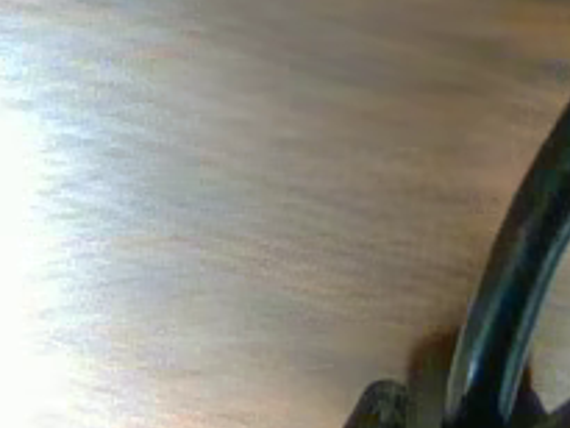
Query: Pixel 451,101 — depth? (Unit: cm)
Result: About 8.3 cm.
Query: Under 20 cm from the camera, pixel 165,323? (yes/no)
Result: yes
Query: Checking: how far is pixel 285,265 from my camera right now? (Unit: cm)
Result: 9.7 cm or so.
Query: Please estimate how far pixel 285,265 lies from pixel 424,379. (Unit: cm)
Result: They're about 1.9 cm apart.
